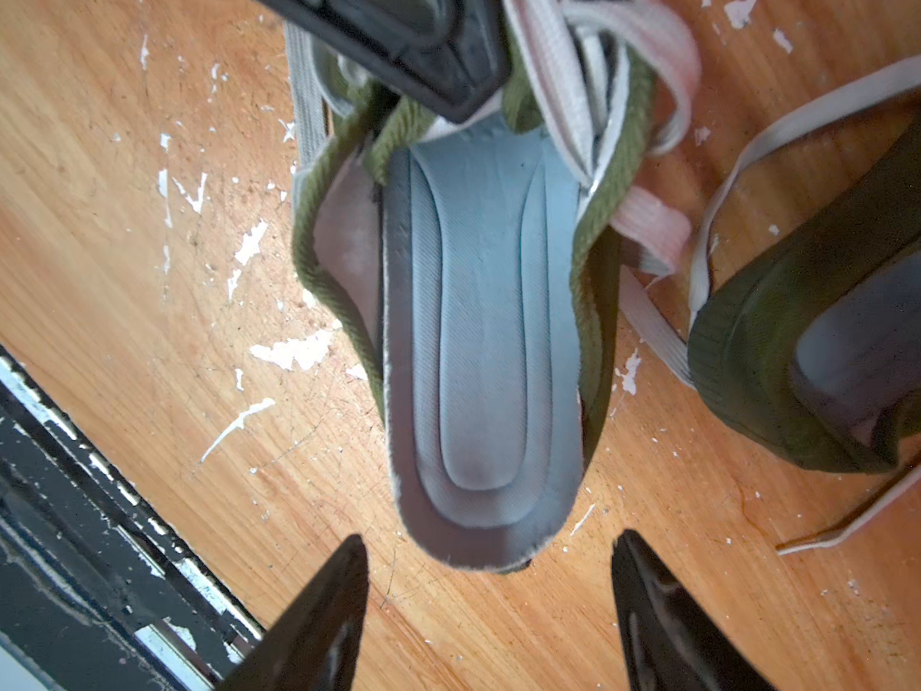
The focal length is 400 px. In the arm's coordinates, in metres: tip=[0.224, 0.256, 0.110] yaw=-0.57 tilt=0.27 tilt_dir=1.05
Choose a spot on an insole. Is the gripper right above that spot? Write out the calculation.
Insole: pixel (464, 305)
Spot straight below the gripper: (499, 399)
Error right in the image ≈ -0.010 m
Error up in the image ≈ 0.052 m
Image right, in the arm's axes = (cos(yaw), sin(yaw)) = (cos(-0.57), sin(-0.57)) = (0.842, -0.540)
Image up, in the arm's axes = (-sin(yaw), cos(yaw)) = (0.540, 0.842)
Move = error right × image right + error up × image up = -0.010 × (0.842, -0.540) + 0.052 × (0.540, 0.842) = (0.020, 0.049) m
Target = tip + move = (0.224, 0.256) + (0.020, 0.049) = (0.244, 0.305) m
Distance to move = √(0.020² + 0.049²) = 0.053 m
Lined up (within 0.02 m)? 0.053 ≥ 0.02, so no
